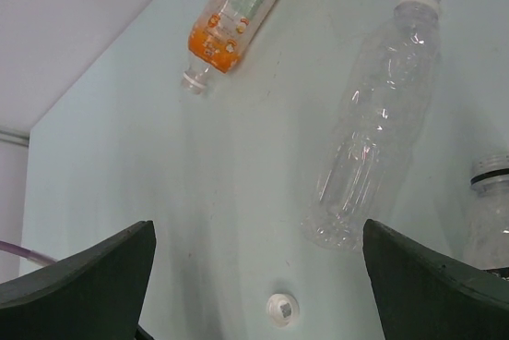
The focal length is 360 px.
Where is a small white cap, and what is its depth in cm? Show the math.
Position in the image: (281, 305)
Opposite edges: (283, 294), (283, 327)
Apparent size = 327 − 294 = 33 px
Physical size ≈ 3.1 cm
Distance = focal length × physical size / apparent size = 360 × 3.1 / 33 = 33.8 cm
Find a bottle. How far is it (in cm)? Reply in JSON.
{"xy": [386, 99], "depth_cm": 31.0}
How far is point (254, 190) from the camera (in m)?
0.389
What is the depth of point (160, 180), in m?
0.504
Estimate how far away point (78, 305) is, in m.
0.088
